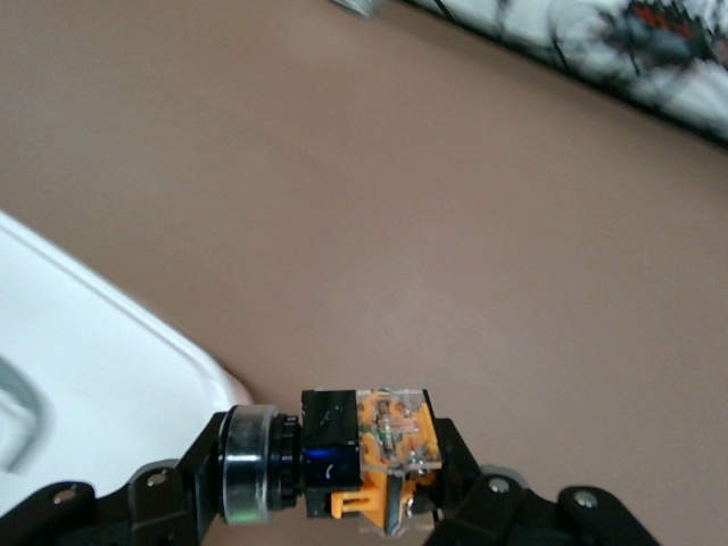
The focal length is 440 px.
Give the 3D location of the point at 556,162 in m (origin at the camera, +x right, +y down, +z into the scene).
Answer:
(0.203, -0.121, 0.469)

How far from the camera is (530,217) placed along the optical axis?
17.96 inches

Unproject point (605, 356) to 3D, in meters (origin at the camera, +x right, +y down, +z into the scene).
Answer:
(0.229, 0.079, 0.420)

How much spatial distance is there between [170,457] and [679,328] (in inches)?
17.92

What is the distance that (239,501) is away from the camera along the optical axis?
0.413 ft

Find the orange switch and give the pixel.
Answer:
[352,454]

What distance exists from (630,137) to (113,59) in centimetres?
60.0

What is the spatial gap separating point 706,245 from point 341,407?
466 mm

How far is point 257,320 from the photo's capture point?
44.2cm

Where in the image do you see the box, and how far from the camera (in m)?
(92, 365), 0.274 m

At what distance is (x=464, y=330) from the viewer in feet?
1.416

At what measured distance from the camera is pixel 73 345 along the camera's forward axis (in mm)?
276

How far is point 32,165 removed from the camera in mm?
491

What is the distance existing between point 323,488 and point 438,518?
41 millimetres

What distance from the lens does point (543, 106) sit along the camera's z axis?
485mm

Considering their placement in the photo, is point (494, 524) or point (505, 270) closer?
point (494, 524)

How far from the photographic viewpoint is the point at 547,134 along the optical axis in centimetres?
47.6

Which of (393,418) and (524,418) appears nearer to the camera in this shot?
(393,418)

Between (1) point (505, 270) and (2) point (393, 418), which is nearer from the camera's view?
(2) point (393, 418)
